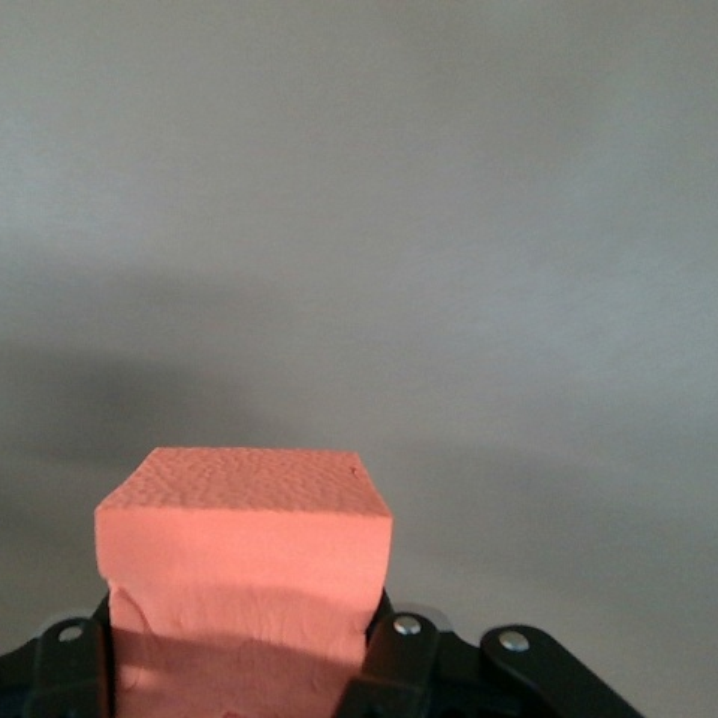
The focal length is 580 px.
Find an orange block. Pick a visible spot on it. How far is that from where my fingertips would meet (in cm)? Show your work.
Where the fingertips would meet: at (252, 572), depth ≈ 16.4 cm
Orange block: at (243, 557), depth ≈ 11.0 cm
Forward = object depth − fingertip depth = 11.0 − 16.4 = -5.4 cm
Right of the fingertips ≈ 0.2 cm
Down from the fingertips ≈ -2.3 cm
Straight-line distance = √(forward² + right² + down²) = √((-5.4)² + 0.2² + (-2.3)²) = 5.9 cm
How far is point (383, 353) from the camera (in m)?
0.321
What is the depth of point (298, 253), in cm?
31.5
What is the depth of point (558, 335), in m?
0.315
